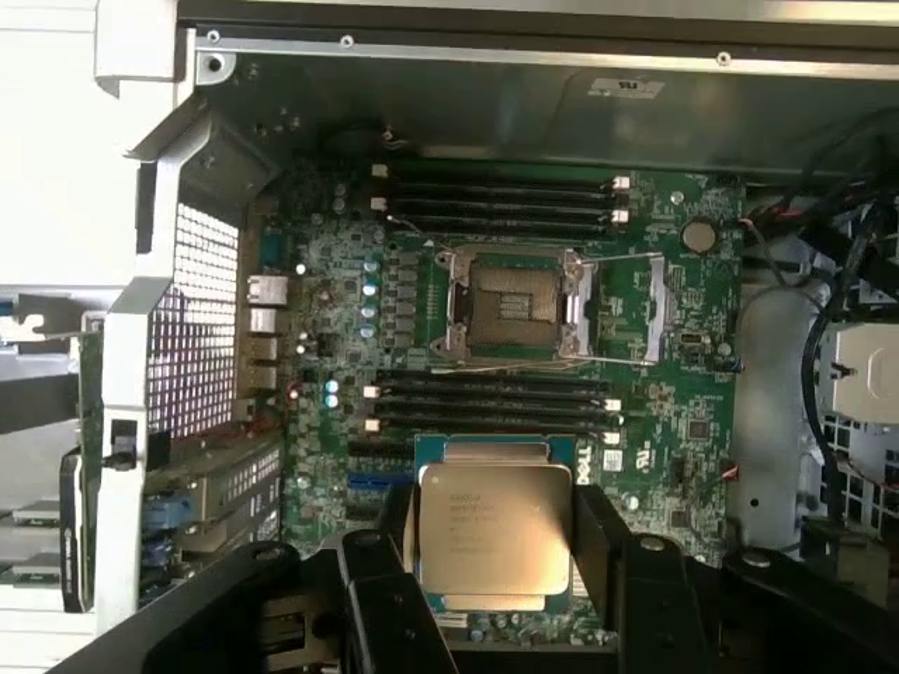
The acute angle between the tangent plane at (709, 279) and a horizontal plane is 2 degrees.
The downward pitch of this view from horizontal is 88 degrees.
